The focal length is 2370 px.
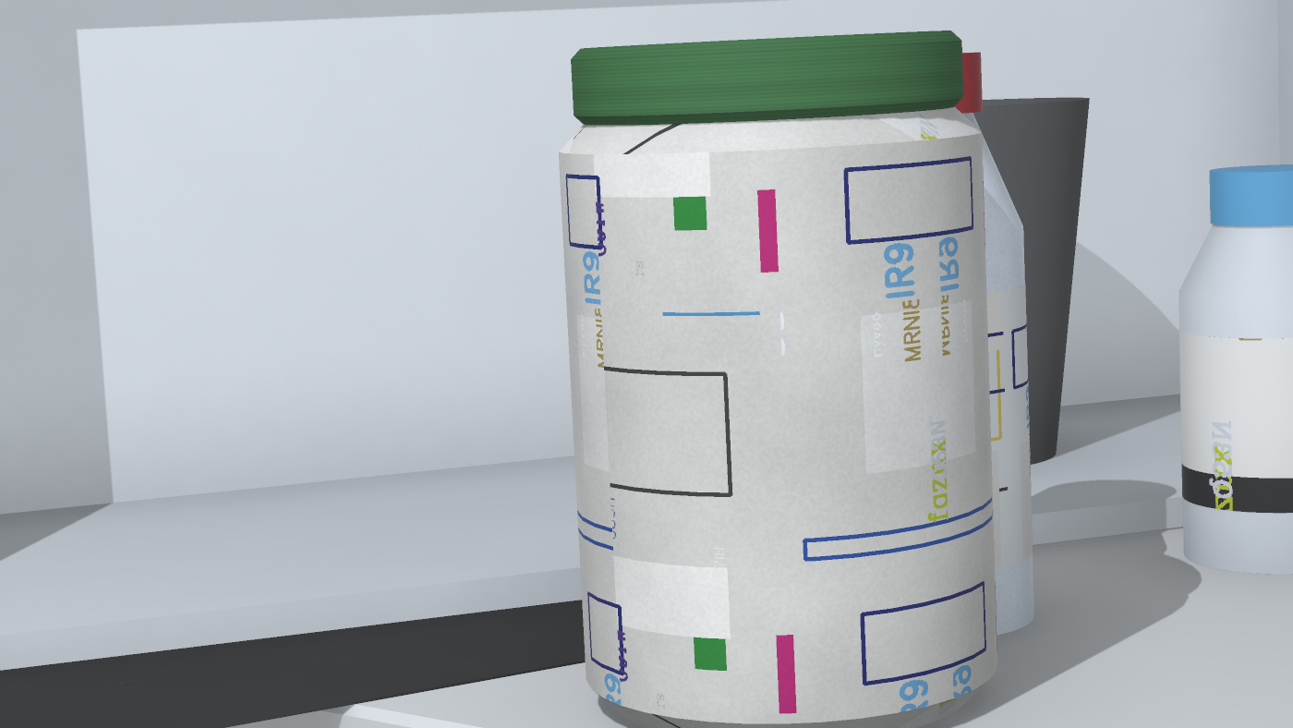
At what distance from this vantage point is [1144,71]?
789 millimetres

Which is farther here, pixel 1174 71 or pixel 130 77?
pixel 1174 71

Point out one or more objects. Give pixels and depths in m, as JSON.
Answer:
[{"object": "jar", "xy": [780, 381], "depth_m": 0.434}]

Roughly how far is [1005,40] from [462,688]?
1.172 feet

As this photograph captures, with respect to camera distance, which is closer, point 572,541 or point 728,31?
point 572,541

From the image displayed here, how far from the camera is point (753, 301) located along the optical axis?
0.433 m

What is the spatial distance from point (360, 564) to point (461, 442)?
0.459ft

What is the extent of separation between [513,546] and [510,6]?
0.192 m

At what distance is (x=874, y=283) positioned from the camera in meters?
0.435

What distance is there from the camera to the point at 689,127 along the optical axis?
1.432 ft

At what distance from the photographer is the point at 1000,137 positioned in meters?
0.657

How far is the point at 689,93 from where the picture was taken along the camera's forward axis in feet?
1.425

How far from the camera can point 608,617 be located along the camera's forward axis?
0.461 meters

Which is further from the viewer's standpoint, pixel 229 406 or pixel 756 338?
pixel 229 406

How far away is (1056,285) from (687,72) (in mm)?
271

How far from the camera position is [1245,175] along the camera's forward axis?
569mm

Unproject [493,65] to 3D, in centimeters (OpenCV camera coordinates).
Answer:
(-4.6, -9.1, 71.9)

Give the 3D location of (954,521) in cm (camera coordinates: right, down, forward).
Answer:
(5.9, 3.0, 45.2)
